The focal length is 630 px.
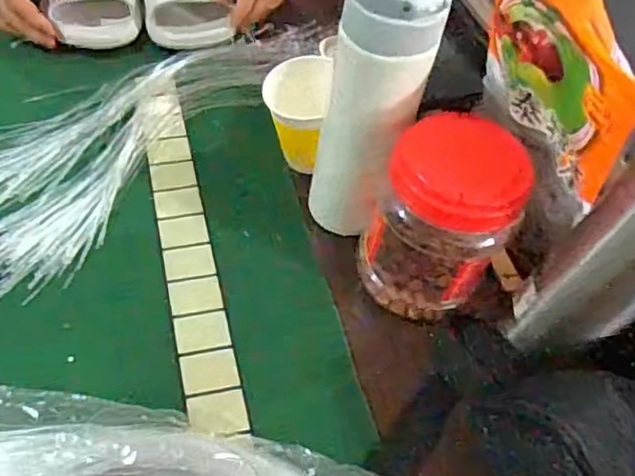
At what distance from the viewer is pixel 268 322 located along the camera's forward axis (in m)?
0.47

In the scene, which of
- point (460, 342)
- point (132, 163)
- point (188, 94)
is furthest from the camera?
point (188, 94)

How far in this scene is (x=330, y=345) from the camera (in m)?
0.47

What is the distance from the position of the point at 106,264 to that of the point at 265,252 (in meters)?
0.13

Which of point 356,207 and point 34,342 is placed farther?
point 356,207

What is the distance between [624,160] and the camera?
37.2 centimetres

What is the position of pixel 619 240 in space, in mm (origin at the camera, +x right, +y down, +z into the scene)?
(170, 0, 381)

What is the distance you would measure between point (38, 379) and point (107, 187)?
172 millimetres

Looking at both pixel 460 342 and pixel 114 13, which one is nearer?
pixel 460 342

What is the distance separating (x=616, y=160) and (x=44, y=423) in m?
0.38

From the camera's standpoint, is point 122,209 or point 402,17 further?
point 122,209

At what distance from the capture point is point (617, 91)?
0.36 metres

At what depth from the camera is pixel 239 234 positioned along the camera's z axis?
1.683ft

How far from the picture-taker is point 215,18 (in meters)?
0.64

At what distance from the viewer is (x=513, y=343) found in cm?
46.3

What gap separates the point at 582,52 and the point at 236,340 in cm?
28.9

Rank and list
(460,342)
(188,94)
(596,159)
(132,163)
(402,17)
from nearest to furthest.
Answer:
(402,17)
(596,159)
(460,342)
(132,163)
(188,94)

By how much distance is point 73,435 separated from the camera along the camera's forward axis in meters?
0.38

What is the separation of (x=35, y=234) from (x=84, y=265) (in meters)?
0.05

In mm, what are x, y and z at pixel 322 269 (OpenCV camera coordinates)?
(3, 24, 502)

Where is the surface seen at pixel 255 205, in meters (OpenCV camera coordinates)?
(-0.054, -0.028, 0.533)

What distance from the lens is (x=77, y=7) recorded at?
0.60 m

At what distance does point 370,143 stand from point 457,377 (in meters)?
0.17
